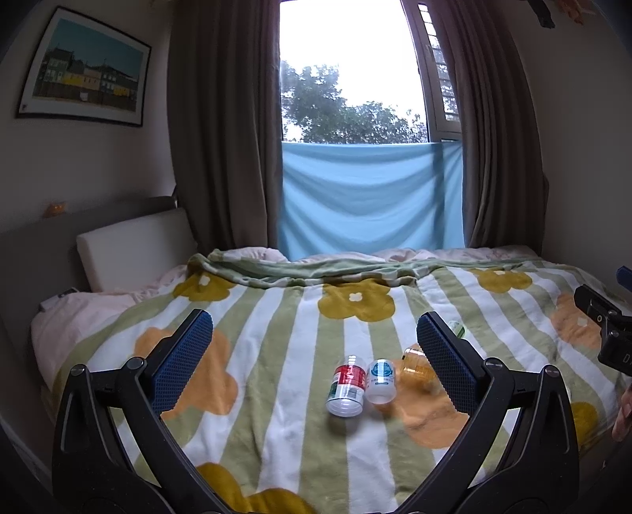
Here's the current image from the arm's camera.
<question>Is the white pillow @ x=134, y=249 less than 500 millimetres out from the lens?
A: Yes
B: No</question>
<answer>B</answer>
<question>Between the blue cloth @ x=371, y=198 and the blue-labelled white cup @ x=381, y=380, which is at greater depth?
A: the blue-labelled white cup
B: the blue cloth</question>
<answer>B</answer>
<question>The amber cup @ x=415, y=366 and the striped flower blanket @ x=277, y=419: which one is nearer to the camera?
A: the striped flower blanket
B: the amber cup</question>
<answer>A</answer>
